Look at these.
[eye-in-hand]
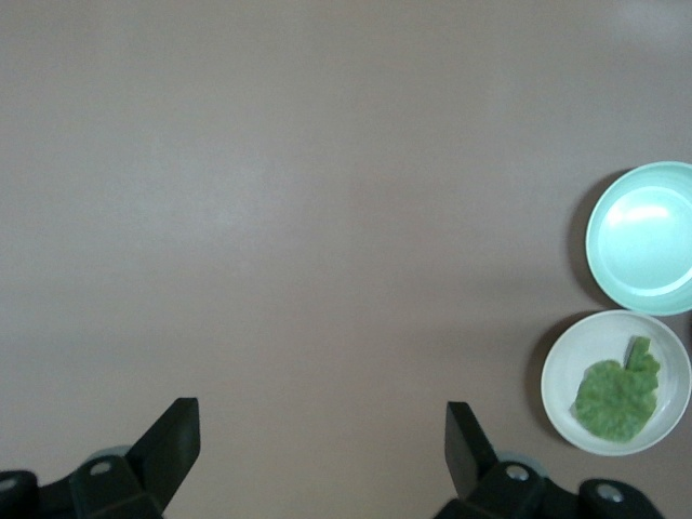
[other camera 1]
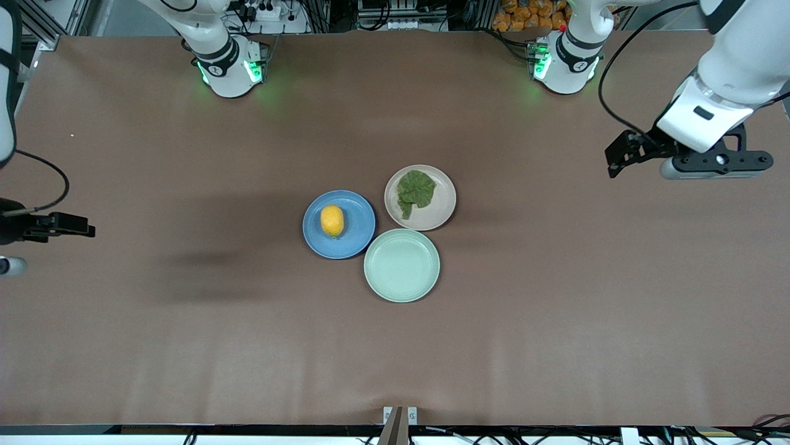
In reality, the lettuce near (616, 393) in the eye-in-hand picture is 11.8 cm wide.
